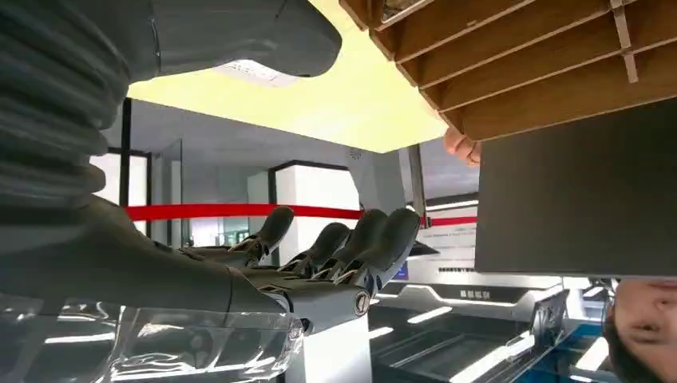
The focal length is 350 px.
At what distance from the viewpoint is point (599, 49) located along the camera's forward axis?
0.173m

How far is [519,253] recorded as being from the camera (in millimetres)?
263

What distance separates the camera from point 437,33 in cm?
18.8

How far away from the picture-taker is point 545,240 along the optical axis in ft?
0.827

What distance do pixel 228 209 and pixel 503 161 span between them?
106.9 centimetres

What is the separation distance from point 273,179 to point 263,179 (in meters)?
0.118

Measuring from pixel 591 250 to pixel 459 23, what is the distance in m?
0.174

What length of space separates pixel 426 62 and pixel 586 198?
0.493 feet

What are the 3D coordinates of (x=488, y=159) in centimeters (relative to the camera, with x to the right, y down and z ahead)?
(13.5, -3.2, 31.2)

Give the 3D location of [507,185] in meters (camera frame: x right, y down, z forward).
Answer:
(0.142, -0.007, 0.289)

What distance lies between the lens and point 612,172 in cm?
23.8

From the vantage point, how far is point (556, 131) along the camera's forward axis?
0.901ft

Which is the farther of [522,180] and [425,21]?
[522,180]

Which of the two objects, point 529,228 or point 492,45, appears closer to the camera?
point 492,45

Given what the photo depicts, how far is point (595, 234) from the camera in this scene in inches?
9.12

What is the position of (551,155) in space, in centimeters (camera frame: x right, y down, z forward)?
(16.8, -3.0, 27.1)

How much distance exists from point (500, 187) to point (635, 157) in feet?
0.298

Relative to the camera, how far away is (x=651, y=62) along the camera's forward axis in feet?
0.585

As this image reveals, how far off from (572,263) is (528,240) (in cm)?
3.3

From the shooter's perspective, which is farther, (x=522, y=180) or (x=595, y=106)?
(x=522, y=180)

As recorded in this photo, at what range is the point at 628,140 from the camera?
23.8cm
